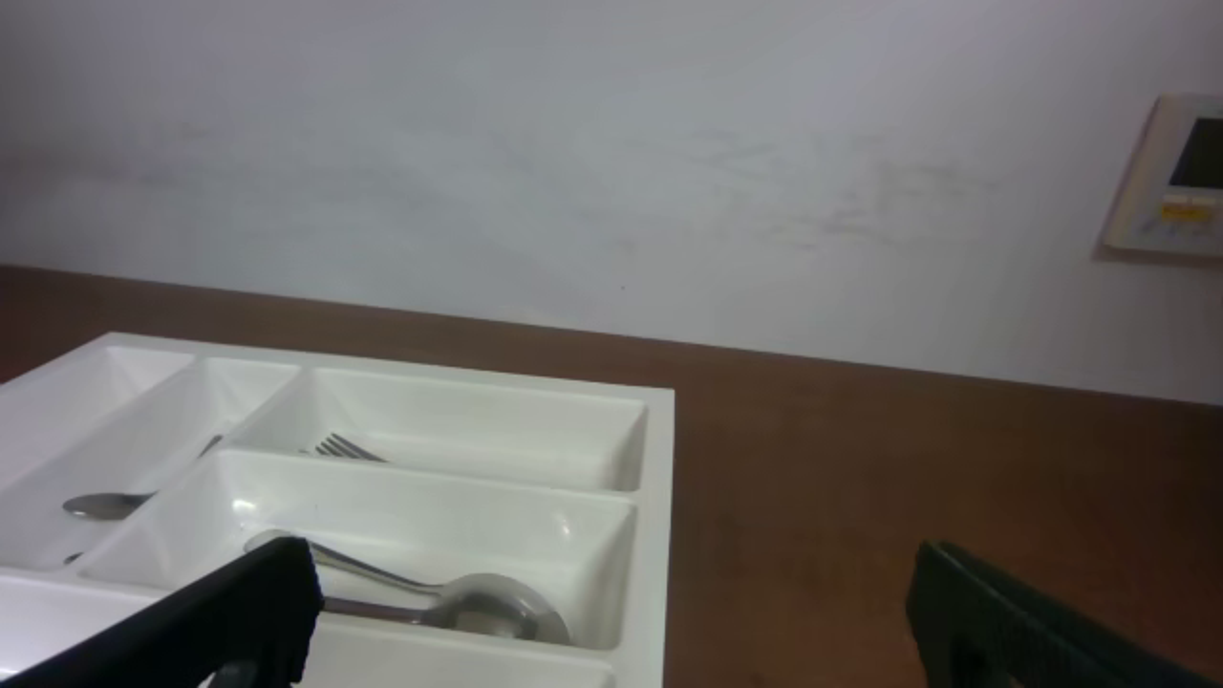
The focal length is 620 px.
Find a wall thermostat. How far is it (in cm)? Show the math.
Location: (1166, 220)
Edges: (1163, 98), (1163, 251)
Size in pixels = 251 - 98 = 153 px
Real size ≈ 12.7 cm
Distance from the camera = focal length · real size / size in pixels = 620 · 12.7 / 153 = 51.5 cm
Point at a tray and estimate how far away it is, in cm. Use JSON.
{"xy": [516, 490], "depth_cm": 33.5}
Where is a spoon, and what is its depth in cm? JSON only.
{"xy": [486, 602], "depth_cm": 31.0}
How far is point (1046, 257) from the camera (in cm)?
55.5
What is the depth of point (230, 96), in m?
0.610
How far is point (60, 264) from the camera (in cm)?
71.9
